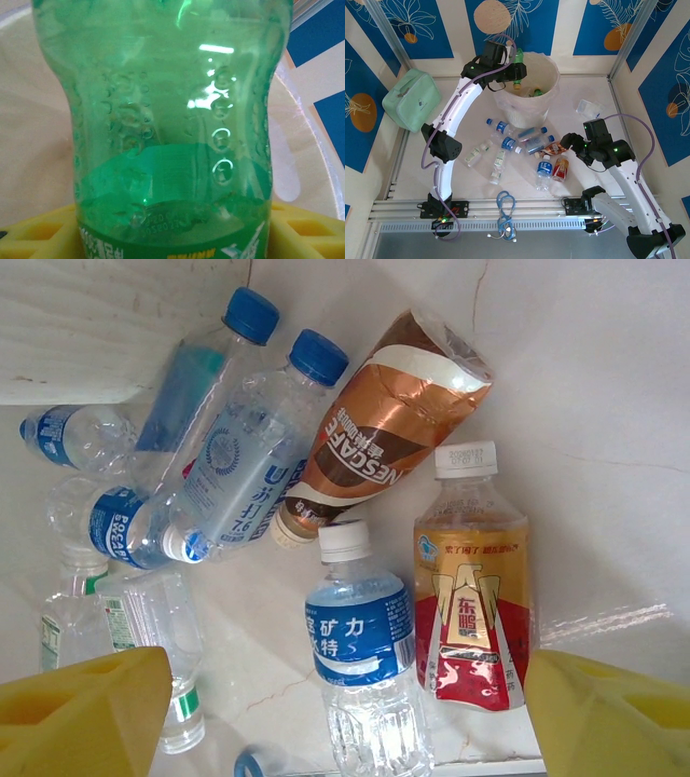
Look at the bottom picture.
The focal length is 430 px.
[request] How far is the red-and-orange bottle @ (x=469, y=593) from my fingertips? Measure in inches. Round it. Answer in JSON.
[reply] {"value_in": 5}
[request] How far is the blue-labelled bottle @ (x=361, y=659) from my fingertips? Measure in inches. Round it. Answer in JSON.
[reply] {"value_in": 6}
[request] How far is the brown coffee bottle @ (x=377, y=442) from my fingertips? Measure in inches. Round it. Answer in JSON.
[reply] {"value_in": 5}
